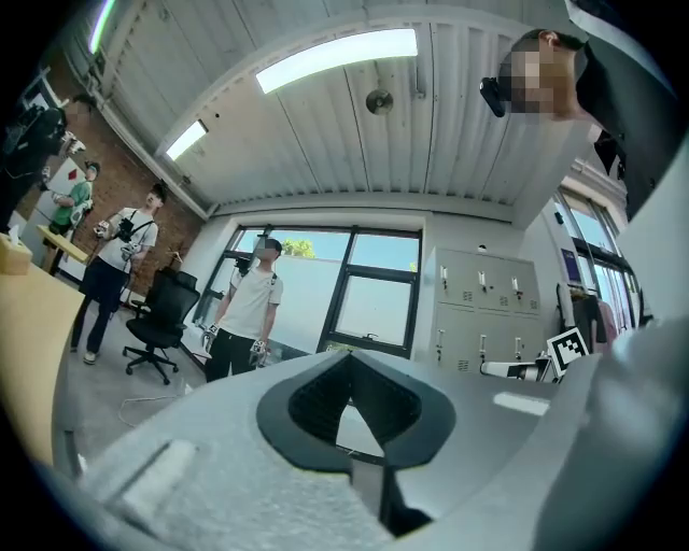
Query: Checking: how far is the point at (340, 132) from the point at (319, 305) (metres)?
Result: Roughly 1.968 m
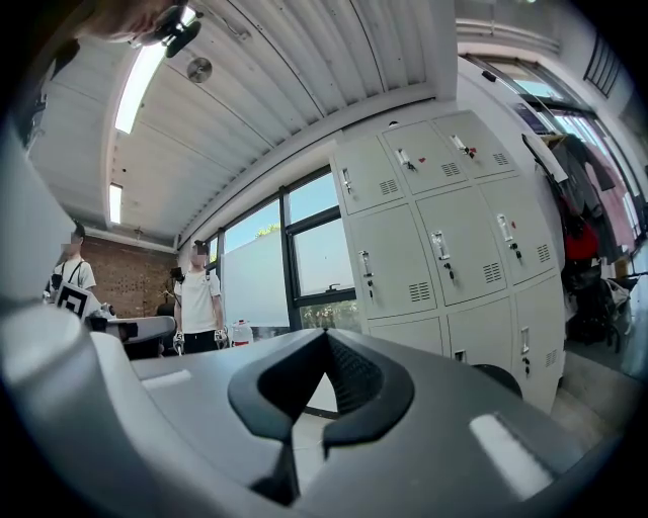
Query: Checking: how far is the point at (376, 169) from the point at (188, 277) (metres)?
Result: Roughly 1.581 m
